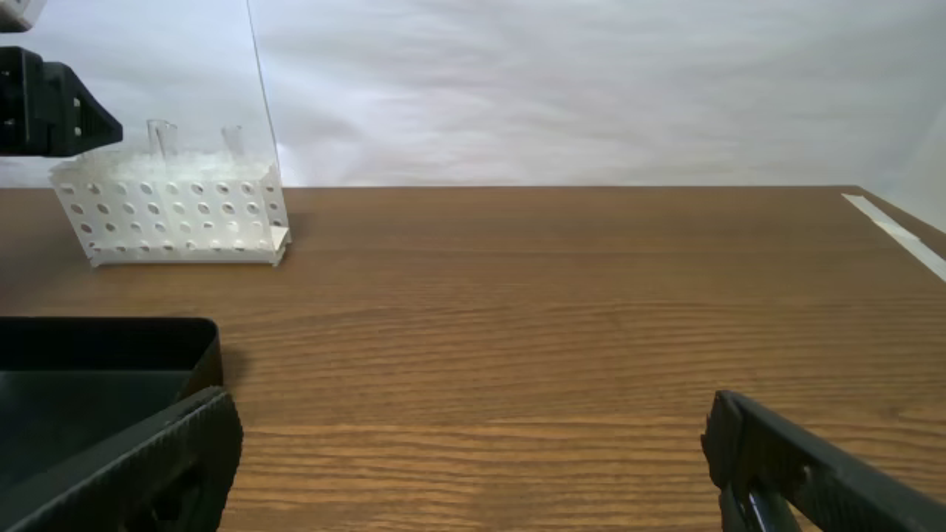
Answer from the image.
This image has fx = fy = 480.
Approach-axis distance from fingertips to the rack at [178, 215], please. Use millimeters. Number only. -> 297
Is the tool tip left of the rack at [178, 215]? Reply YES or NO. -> NO
